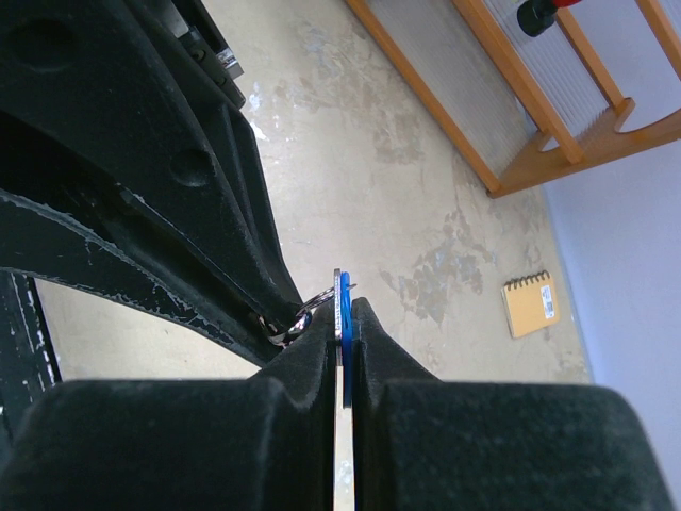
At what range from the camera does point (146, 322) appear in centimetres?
42.6

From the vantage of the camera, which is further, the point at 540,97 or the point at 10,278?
the point at 540,97

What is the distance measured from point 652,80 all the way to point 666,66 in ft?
0.066

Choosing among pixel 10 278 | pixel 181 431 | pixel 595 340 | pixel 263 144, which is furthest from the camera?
pixel 595 340

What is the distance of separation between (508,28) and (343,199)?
0.277 metres

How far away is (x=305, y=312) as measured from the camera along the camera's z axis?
0.134m

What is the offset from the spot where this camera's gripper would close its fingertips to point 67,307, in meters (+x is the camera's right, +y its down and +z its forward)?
(-0.269, 0.029, 0.249)

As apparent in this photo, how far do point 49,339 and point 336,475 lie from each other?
342 millimetres

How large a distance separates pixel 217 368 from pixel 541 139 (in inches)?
22.63

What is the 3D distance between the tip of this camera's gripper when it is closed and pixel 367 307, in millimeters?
18

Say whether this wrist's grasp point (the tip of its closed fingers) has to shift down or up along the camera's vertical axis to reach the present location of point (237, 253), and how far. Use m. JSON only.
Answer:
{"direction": "up", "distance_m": 0.018}

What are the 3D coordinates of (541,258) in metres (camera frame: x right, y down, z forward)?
(0.314, -0.005, 0.675)

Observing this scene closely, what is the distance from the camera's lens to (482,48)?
663 millimetres

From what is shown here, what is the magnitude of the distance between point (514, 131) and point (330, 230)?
0.372m

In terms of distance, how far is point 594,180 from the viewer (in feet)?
2.139

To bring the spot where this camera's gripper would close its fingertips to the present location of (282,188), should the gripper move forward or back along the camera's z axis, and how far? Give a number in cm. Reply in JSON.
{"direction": "forward", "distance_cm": 35.2}

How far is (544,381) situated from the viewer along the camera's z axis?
653 millimetres

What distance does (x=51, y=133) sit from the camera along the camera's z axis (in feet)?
0.202

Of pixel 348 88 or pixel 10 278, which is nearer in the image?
pixel 10 278

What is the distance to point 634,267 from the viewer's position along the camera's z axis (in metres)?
0.629

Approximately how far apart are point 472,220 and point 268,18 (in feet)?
1.272

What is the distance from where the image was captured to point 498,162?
2.142ft

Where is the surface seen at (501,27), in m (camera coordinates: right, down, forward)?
(0.177, -0.269, 0.475)

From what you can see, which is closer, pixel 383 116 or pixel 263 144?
pixel 263 144

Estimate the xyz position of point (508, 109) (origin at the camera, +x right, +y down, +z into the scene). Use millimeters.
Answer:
(260, -246, 674)

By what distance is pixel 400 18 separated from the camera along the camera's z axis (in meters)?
0.599

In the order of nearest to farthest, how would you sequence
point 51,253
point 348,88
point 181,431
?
point 181,431
point 51,253
point 348,88
